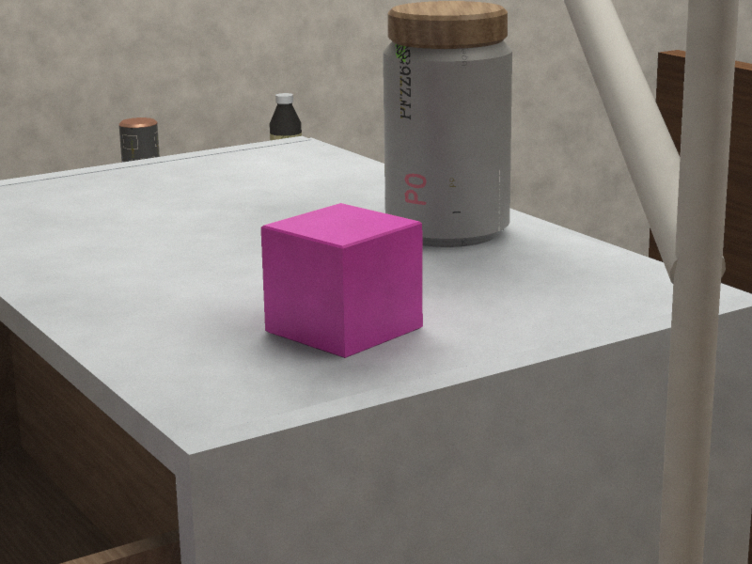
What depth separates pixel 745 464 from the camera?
0.610 meters

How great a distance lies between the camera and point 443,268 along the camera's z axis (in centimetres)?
64.2

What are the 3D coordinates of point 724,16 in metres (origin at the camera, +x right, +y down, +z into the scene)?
(0.079, -0.060, 0.320)

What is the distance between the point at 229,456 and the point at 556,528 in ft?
0.511

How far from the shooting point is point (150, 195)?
2.542ft

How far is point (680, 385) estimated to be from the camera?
0.350 meters

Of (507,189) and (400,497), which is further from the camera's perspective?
(507,189)

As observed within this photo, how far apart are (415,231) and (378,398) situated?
81 millimetres

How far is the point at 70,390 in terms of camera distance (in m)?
0.729

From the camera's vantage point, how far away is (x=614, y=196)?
3.475 meters

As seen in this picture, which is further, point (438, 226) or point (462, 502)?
point (438, 226)

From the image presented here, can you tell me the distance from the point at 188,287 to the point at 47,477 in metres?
0.223

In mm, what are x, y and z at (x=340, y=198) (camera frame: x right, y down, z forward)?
(-19, -45, 761)

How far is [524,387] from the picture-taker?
52.8 cm

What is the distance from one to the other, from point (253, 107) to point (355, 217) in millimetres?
2726

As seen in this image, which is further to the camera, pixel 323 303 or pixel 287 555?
pixel 323 303

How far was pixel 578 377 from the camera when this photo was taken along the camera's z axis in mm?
542
